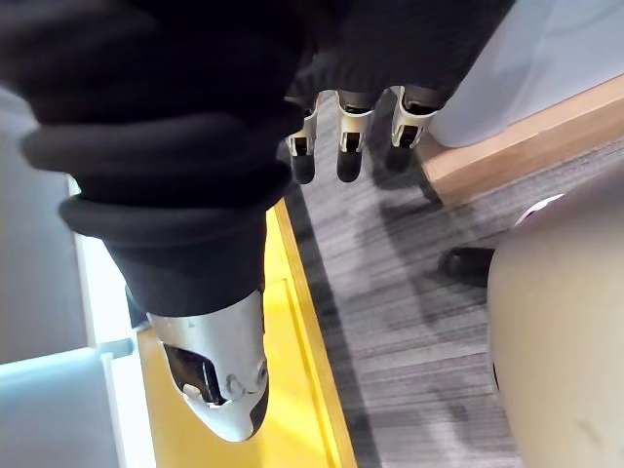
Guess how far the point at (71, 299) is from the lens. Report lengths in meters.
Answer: Roughly 0.855m.
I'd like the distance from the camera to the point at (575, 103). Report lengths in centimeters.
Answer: Looks like 32.5cm.
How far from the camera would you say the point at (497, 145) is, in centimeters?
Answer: Its depth is about 35.8cm.
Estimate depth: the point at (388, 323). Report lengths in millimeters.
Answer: About 621mm.
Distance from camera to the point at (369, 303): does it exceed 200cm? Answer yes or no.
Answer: No.
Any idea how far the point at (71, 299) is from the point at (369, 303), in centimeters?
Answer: They're about 84.1cm apart.
